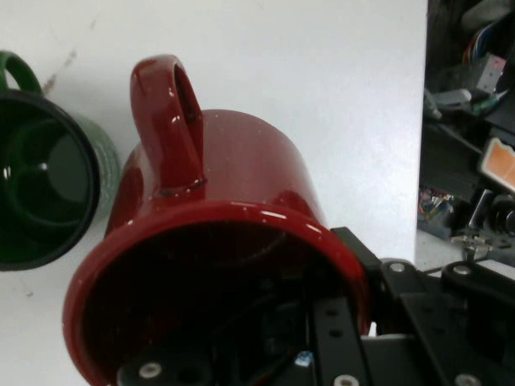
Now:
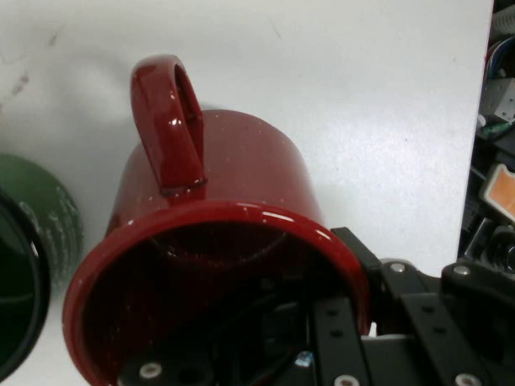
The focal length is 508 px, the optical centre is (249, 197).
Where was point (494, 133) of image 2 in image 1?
[484, 109]
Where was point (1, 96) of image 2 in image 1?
[56, 68]
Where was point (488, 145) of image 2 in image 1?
[479, 121]
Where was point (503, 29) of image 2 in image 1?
[485, 17]
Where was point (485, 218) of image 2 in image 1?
[486, 190]
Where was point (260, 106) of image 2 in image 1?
[252, 64]
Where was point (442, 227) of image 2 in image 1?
[405, 154]
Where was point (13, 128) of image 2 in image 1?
[65, 92]
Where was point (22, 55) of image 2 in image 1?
[70, 36]
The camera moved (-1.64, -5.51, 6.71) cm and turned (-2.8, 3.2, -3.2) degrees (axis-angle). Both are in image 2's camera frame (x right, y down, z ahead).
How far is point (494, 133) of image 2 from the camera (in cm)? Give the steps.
In image 1: (484, 109)
Lens distortion: small
With the camera's turn undone = (484, 109) rotated by (2.8, -3.2, 3.2) degrees = (457, 98)
Disparity in x = 457 − 494 = -37 px
Pixels from centre = 457 − 249 = 208 px
Depth = (focal length × move right − pixels from centre × move ahead) ÷ disparity = (508 × (-1.64) − 208 × 6.71) ÷ (-37) = (-833.12 − 1395.68) ÷ (-37) = -2228.8 ÷ (-37) = 60.2 cm
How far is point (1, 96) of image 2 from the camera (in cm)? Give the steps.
In image 1: (56, 68)
Lens distortion: small
With the camera's turn undone = (56, 68) rotated by (2.8, -3.2, 3.2) degrees = (28, 26)
Disparity in y = 26 − 96 = -70 px
Pixels from centre = 26 − 197 = -171 px
Depth = (focal length × move down − pixels from centre × move ahead) ÷ disparity = (508 × (-5.51) − (-171) × 6.71) ÷ (-70) = (-2799.08 − (-1147.41)) ÷ (-70) = -1651.67 ÷ (-70) = 23.6 cm
